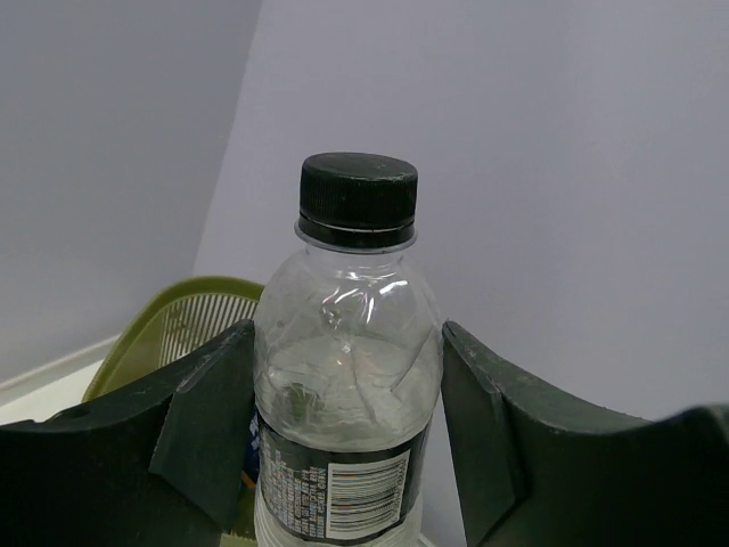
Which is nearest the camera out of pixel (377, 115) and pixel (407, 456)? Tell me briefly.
It's pixel (407, 456).
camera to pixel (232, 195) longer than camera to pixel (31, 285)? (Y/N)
Y
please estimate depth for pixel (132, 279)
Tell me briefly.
I'd say 0.666 m.
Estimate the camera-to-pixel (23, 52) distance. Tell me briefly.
Estimated at 0.385 m.
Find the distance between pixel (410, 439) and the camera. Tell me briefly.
Looks like 0.119 m.
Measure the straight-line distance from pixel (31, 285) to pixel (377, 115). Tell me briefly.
approx 0.461 m
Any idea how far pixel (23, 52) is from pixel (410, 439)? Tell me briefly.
Somewhere around 0.475 m.
